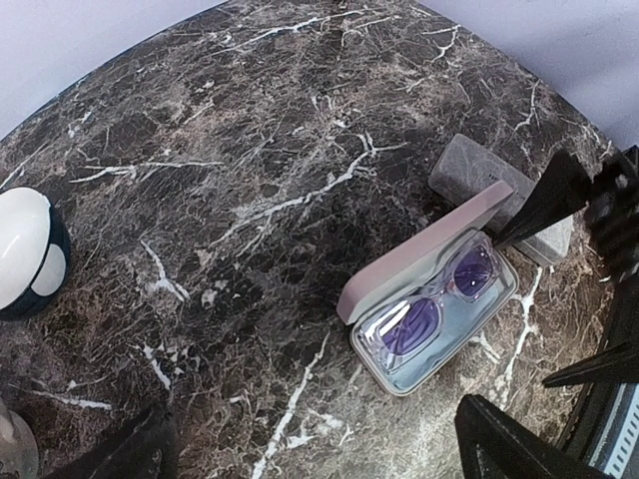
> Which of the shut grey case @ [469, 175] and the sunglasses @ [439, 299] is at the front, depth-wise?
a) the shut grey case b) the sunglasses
b) the sunglasses
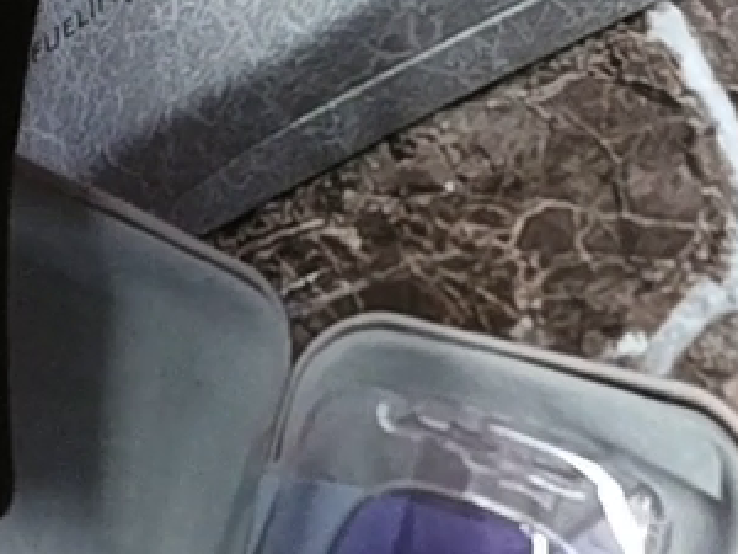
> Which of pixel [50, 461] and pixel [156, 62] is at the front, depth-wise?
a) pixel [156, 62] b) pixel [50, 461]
b) pixel [50, 461]
